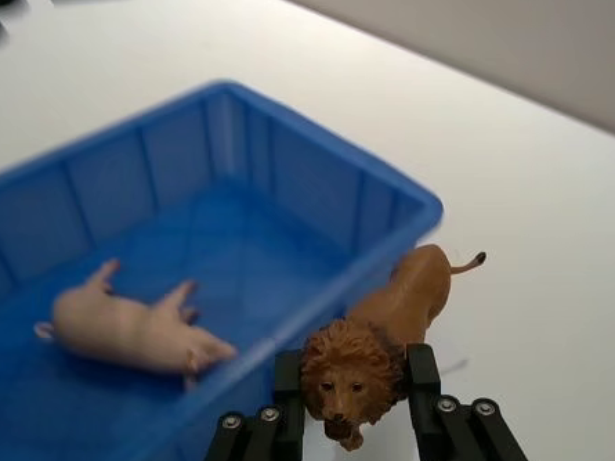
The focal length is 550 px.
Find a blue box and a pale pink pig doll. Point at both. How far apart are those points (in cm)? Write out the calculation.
Blue box: at (39, 452), depth ≈ 24.6 cm
Pale pink pig doll: at (97, 324), depth ≈ 26.2 cm
Difference across the image ≈ 5.9 cm
Depth difference = 26.2 - 24.6 = 1.6 cm
Total distance = √(difference across the image² + depth difference²) = √(5.9² + 1.6²) = 6.1 cm
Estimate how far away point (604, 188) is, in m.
0.411
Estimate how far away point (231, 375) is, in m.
0.201
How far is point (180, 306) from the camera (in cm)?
27.9
